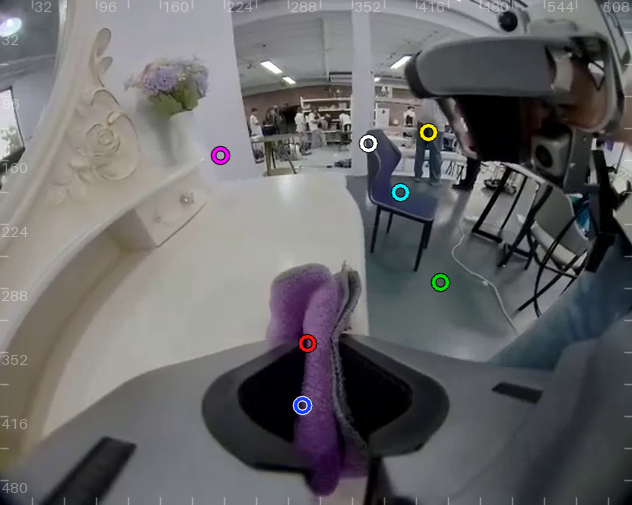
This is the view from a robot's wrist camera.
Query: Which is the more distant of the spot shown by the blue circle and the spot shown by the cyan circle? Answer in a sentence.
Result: It would be the spot shown by the cyan circle.
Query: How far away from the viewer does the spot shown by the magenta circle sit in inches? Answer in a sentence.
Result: It's about 23.9 inches away.
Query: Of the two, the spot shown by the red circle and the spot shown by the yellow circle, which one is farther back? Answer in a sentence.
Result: The spot shown by the yellow circle is further.
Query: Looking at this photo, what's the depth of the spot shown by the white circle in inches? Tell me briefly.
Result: Around 34.7 inches.
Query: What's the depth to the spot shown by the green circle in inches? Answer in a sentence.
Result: I'd say 42.4 inches.
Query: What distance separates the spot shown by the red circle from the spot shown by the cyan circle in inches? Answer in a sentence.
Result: They're about 51.6 inches apart.
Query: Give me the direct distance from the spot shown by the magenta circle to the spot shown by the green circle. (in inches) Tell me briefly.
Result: Approximately 57.0 inches.
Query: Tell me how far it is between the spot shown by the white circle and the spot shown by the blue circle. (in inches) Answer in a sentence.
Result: I'd say 43.4 inches.
